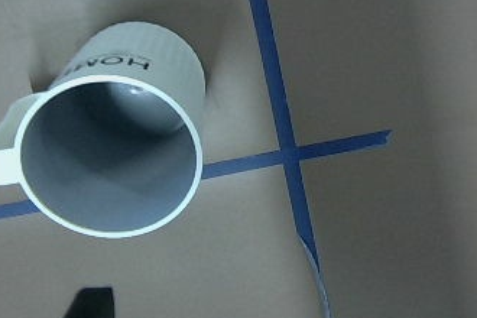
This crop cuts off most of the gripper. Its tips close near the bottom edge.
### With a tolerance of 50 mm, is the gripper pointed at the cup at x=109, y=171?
nope

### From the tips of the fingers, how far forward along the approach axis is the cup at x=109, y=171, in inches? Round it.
8 in

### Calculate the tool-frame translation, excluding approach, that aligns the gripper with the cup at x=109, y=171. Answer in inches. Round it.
left 4 in, down 1 in

